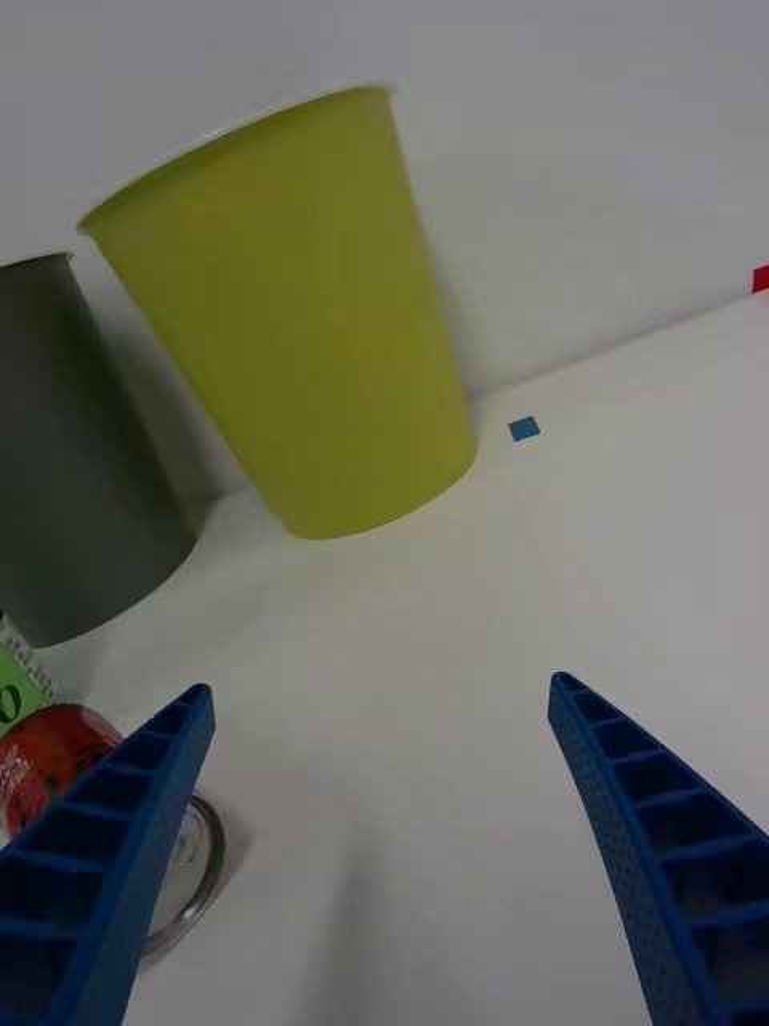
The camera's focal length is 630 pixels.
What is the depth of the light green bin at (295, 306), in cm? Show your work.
Real size ~ 22.9 cm
Opposite edges: (221, 136), (402, 515)
Size in the image = sqrt((402 - 221)**2 + (515 - 136)**2) = 420 px
Depth = focal length * real size / size in the image = 630 * 22.9 / 420 = 34.4 cm
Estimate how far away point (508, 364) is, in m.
0.54
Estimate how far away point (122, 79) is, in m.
0.44
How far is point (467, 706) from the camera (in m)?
0.24
